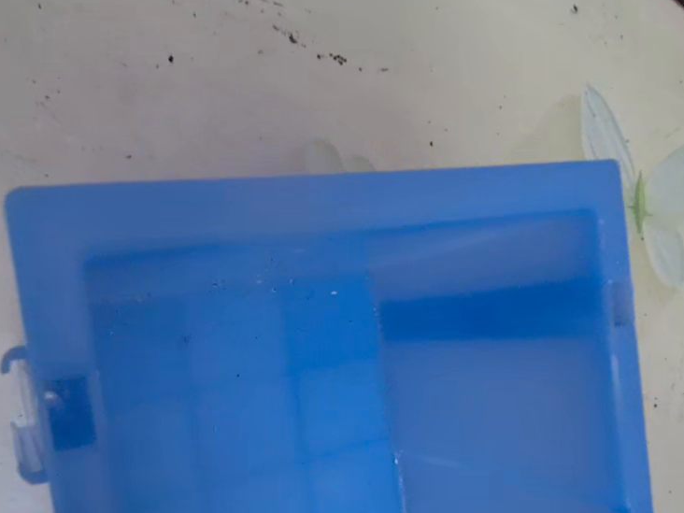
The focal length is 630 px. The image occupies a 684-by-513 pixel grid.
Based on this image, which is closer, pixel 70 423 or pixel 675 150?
pixel 70 423

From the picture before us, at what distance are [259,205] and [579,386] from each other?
11.0cm

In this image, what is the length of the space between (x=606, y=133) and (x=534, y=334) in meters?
0.20

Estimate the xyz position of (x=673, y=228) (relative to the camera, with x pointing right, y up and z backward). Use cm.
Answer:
(18.9, 1.2, -37.4)

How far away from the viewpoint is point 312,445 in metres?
0.24

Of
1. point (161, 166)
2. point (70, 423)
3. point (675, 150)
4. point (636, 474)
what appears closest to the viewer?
point (70, 423)

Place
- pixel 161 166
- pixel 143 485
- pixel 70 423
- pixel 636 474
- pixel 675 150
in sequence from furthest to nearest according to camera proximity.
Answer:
pixel 675 150 > pixel 161 166 > pixel 143 485 > pixel 636 474 > pixel 70 423

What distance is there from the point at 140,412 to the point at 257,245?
0.368 ft

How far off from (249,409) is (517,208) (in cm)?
12.6

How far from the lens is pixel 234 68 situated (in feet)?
0.82

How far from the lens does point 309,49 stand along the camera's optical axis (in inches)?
10.56

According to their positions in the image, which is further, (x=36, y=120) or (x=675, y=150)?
(x=675, y=150)

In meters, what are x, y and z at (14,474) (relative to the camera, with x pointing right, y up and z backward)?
(-0.107, -0.066, -0.193)

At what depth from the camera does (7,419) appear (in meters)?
0.20

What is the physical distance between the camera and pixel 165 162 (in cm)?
23.2

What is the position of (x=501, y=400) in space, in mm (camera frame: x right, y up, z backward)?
(52, -45, -206)

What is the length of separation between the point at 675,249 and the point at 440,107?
0.576 feet

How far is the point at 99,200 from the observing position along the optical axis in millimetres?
111

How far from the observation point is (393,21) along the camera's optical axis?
0.954ft

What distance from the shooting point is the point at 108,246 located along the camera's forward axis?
0.363 ft

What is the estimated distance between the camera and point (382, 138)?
0.28m

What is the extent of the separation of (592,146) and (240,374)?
0.737ft

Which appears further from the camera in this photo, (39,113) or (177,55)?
(177,55)
